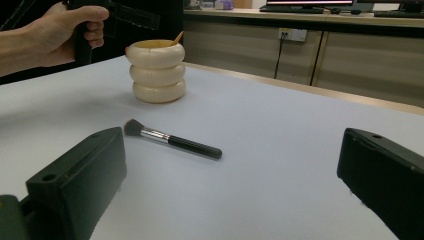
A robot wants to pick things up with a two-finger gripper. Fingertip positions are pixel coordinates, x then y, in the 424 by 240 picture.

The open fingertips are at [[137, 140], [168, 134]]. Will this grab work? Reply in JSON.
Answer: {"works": false, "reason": "slips"}

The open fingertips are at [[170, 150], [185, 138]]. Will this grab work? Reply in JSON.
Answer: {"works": true}

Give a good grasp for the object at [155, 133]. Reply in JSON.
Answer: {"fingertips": [[147, 149], [174, 131]]}

